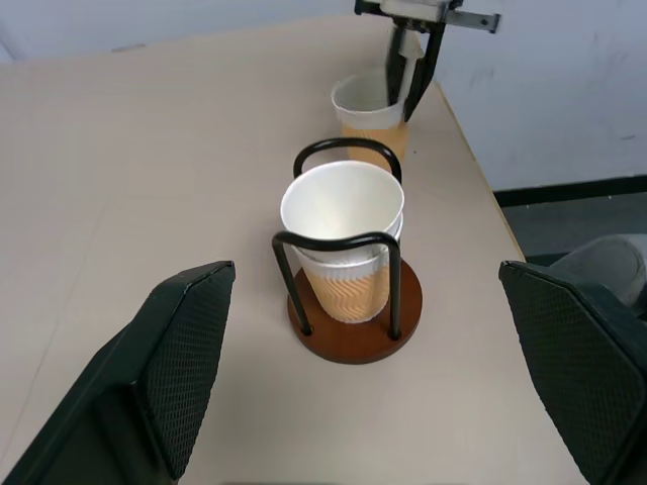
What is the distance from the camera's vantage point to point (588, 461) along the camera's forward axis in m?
0.069

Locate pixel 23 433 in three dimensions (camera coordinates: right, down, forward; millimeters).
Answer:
(-214, 136, 281)

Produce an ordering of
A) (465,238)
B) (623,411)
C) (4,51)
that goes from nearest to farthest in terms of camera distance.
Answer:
1. (623,411)
2. (465,238)
3. (4,51)

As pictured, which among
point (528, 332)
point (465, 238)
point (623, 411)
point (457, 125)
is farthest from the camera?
point (457, 125)

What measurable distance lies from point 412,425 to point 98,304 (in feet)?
0.904

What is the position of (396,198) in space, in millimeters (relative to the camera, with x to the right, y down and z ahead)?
(44, -27, 238)

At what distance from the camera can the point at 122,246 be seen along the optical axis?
38.2 cm

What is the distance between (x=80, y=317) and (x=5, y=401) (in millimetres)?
76

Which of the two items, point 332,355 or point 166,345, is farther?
point 332,355

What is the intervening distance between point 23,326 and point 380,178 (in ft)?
1.072

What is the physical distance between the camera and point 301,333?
29.6 centimetres

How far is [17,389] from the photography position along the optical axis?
11.92 inches

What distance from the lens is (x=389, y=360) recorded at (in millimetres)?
282

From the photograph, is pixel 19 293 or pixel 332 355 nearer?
pixel 332 355

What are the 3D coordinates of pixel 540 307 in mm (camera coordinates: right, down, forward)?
(46, 14, 85)

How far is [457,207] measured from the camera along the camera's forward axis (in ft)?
1.182

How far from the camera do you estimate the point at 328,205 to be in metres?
0.268

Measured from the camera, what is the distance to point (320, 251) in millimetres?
205

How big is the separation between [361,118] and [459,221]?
0.124 metres

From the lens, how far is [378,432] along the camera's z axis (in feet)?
0.835

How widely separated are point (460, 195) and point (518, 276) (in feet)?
0.954

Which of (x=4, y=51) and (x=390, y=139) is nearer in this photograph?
(x=390, y=139)

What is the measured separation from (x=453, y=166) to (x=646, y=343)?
1.151ft
